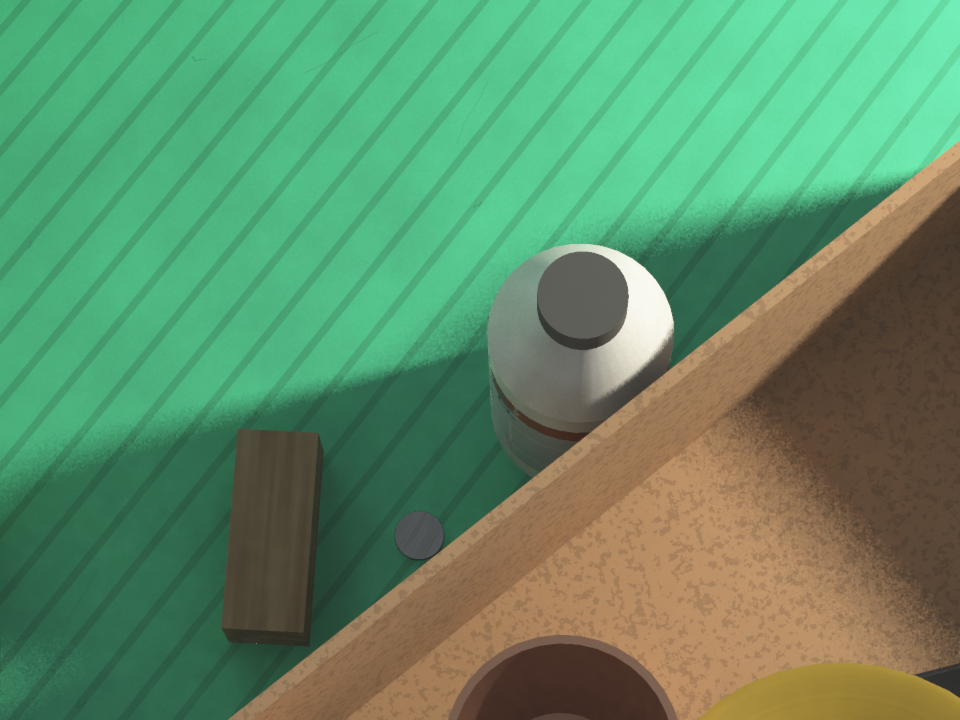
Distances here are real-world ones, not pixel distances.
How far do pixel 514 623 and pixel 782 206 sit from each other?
19.2 cm

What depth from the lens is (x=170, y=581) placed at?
1.044 meters

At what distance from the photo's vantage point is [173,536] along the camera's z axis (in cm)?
104.9

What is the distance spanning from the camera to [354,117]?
1.094m

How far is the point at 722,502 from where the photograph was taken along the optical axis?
1046mm

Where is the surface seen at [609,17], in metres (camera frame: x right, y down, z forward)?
(0.050, -0.133, 1.103)

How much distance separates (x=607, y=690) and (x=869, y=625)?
0.112 meters

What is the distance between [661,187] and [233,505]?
0.207 m

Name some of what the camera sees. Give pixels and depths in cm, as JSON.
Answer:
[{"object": "coin", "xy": [419, 535], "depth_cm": 104.5}]

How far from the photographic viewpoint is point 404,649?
0.993 m

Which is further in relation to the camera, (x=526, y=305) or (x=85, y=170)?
(x=85, y=170)

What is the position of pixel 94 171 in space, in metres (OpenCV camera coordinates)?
(-0.148, -0.073, 1.089)

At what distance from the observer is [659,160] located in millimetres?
1087

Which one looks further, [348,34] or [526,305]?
[348,34]

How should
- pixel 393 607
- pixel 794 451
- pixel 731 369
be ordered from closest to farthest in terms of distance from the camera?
1. pixel 393 607
2. pixel 731 369
3. pixel 794 451

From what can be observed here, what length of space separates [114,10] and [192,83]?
4.4 cm

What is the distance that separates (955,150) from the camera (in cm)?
95.8

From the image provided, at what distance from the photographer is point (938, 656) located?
1029 millimetres
